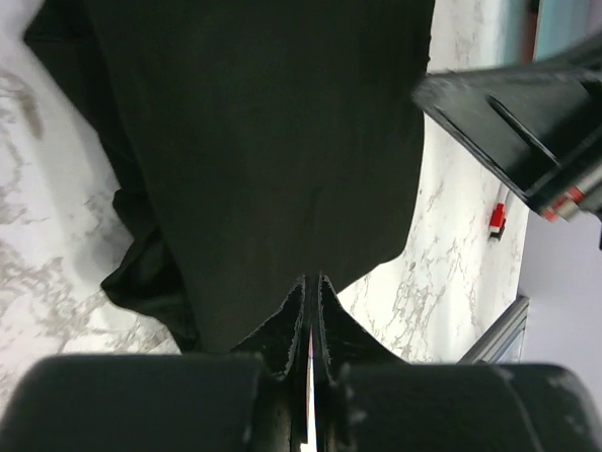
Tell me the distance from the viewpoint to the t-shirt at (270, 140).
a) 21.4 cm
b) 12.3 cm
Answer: a
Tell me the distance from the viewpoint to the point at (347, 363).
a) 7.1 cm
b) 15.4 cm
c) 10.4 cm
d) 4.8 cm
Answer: a
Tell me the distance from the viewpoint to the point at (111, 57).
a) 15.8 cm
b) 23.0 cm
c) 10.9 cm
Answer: a
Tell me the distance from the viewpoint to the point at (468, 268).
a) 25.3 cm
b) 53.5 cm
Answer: b
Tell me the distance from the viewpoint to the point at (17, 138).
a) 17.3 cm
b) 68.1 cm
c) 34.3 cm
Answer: a
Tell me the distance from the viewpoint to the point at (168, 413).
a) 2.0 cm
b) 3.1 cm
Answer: b
